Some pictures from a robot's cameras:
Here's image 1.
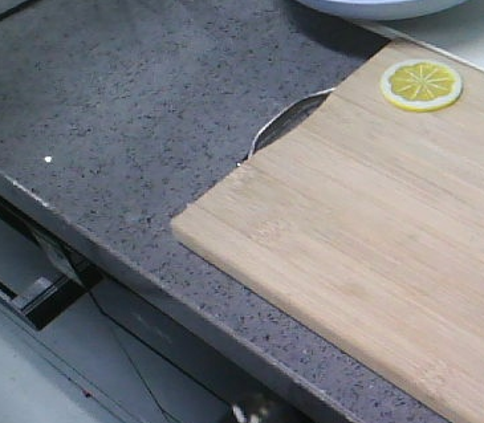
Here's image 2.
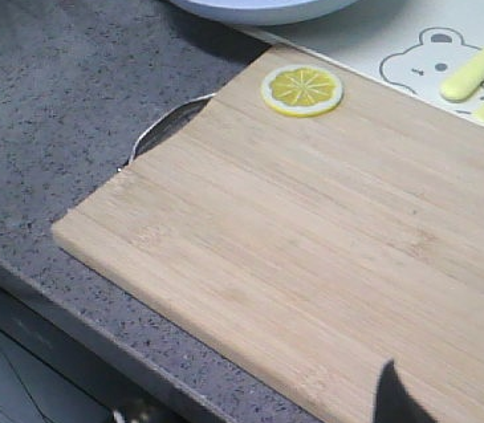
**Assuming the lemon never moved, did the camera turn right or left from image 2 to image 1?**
left

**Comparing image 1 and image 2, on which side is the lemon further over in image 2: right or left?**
left

